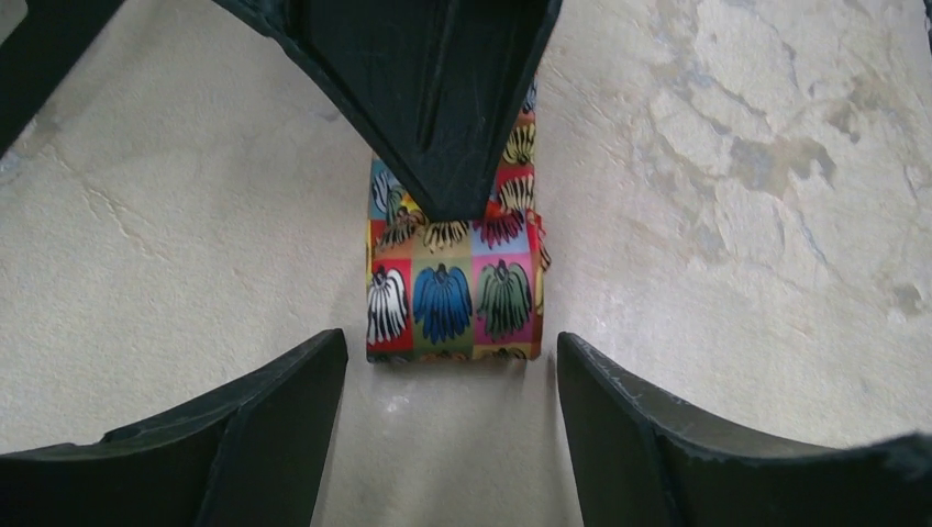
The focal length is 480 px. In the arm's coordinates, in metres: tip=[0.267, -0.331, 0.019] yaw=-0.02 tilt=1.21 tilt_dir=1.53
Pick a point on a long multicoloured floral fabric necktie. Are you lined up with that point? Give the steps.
Long multicoloured floral fabric necktie: at (454, 277)
Going straight down, the gripper lands at: (448, 343)
Offset right in the picture ≈ 0.001 m
Offset up in the picture ≈ 0.014 m
Picture right, in the arm's axes = (cos(yaw), sin(yaw)) = (cos(-0.02), sin(-0.02)) = (1.000, -0.020)
Picture up, in the arm's axes = (-sin(yaw), cos(yaw)) = (0.020, 1.000)
Move = offset right × picture right + offset up × picture up = 0.001 × (1.000, -0.020) + 0.014 × (0.020, 1.000) = (0.001, 0.014) m
Target = tip + move = (0.267, -0.331) + (0.001, 0.014) = (0.268, -0.317) m
Length of the move = √(0.001² + 0.014²) = 0.014 m
Lined up (within 0.02 m)? 0.014 < 0.02, so yes
